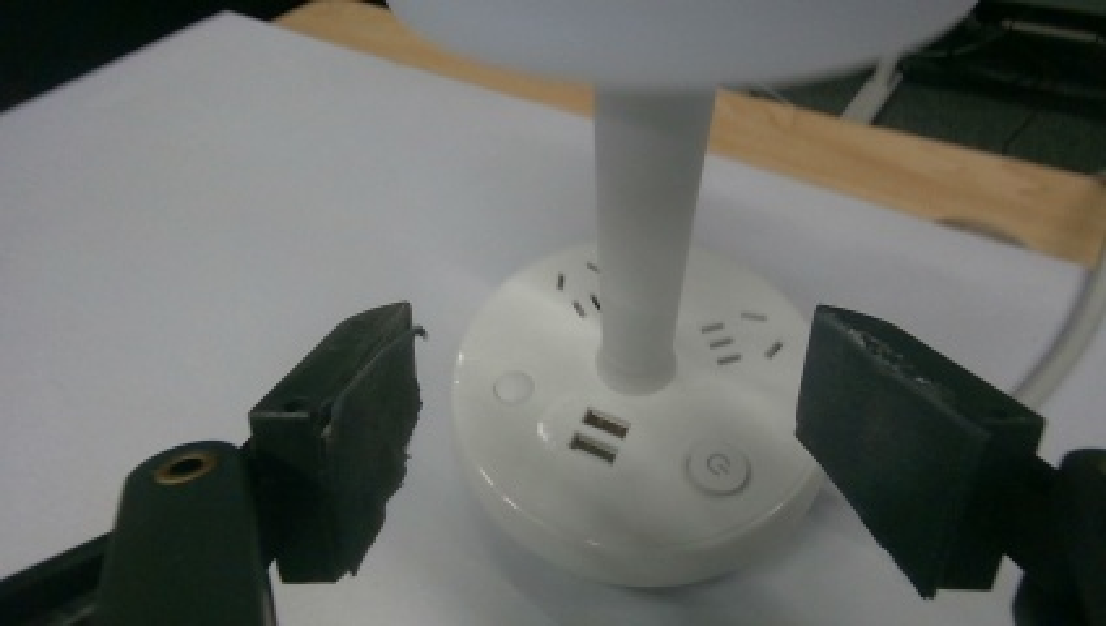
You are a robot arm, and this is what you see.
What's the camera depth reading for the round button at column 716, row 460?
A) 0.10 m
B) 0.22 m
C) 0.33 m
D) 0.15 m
D
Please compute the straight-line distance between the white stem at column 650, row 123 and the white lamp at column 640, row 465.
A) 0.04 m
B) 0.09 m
B
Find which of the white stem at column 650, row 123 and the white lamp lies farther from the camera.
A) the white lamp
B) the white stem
A
